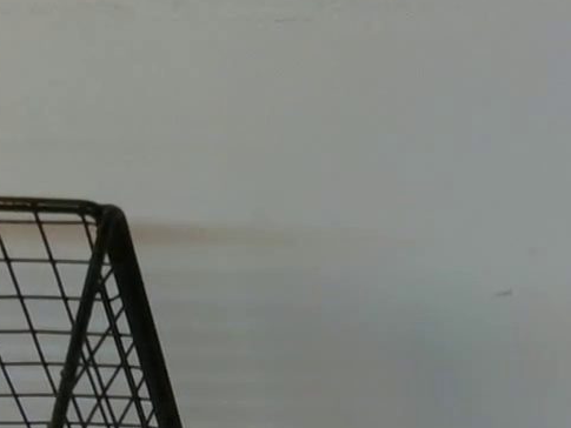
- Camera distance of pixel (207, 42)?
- ~326 millimetres.
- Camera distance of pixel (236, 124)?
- ~339 millimetres.
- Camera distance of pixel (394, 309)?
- ~369 millimetres.
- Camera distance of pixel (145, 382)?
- ~330 millimetres.
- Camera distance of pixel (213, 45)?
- ~326 millimetres.
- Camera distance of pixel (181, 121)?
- ~343 millimetres.
